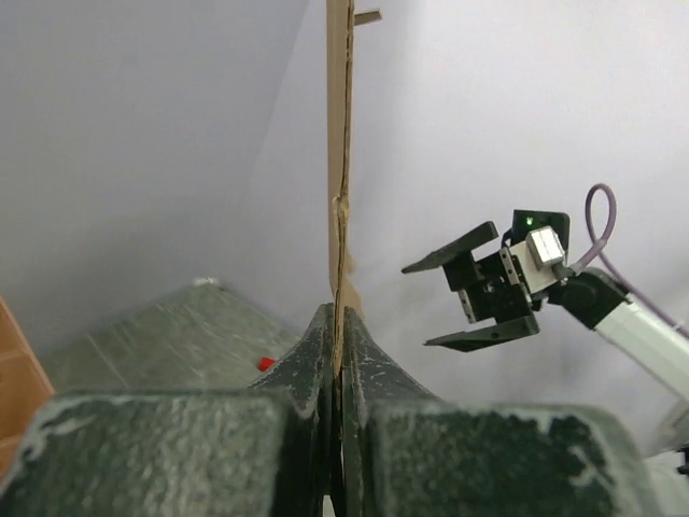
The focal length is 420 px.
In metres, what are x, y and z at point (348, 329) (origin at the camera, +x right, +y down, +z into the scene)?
(0.001, 0.018, 0.115)

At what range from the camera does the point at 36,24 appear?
0.458 metres

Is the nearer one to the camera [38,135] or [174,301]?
[38,135]

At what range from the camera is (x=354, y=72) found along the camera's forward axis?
2.749 feet

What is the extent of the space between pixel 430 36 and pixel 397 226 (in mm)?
364

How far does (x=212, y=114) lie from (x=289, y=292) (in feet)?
1.423

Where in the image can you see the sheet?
[340, 161]

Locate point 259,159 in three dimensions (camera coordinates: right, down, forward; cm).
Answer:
(-19.0, -23.0, 95.7)

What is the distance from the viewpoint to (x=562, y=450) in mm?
31

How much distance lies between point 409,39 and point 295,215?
16.81 inches

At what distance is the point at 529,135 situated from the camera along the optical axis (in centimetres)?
75.9

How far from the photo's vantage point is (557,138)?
2.442ft

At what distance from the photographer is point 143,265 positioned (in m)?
0.808

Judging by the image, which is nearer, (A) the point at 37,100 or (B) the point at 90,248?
(A) the point at 37,100

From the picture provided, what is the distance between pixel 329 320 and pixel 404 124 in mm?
772

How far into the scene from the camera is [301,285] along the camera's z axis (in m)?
0.994

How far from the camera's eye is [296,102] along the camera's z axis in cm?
89.4

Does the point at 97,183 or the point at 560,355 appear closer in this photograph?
the point at 97,183
